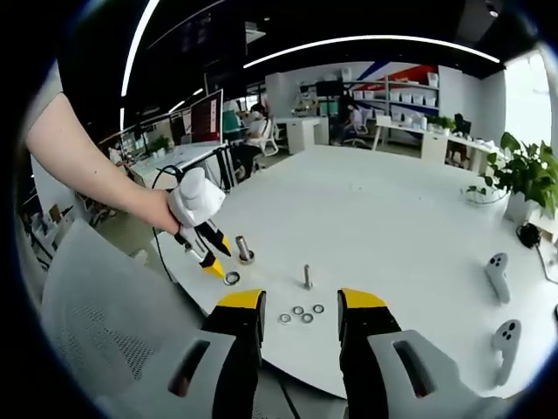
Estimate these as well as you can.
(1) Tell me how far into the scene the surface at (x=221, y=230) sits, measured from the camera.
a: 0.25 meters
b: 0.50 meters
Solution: b: 0.50 meters
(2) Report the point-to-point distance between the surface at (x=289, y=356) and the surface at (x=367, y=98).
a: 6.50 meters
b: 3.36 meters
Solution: a: 6.50 meters
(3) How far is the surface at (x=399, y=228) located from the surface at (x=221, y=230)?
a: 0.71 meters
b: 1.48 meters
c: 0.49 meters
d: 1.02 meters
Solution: c: 0.49 meters
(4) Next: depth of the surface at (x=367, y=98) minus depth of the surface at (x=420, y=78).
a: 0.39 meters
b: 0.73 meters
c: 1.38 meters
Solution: c: 1.38 meters
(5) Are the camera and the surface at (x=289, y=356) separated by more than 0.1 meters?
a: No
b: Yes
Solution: b: Yes
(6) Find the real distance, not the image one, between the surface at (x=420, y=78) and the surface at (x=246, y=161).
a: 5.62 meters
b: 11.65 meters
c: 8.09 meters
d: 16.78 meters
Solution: a: 5.62 meters
